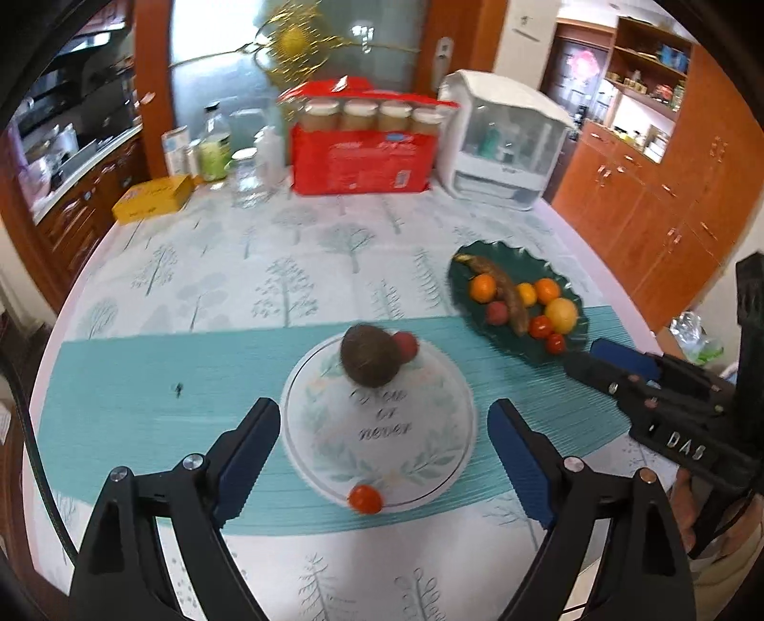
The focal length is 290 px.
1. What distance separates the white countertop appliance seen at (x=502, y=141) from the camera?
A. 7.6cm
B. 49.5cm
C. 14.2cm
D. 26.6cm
B. 49.5cm
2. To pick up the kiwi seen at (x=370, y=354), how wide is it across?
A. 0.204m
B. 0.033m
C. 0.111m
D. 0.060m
D. 0.060m
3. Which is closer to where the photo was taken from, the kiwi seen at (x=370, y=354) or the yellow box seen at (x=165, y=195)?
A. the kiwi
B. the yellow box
A. the kiwi
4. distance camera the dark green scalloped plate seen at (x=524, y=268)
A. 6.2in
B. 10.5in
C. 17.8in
C. 17.8in
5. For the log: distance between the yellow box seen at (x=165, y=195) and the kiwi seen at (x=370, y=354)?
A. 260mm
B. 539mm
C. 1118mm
B. 539mm
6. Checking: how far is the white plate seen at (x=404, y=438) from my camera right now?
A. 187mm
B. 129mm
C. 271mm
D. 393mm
C. 271mm
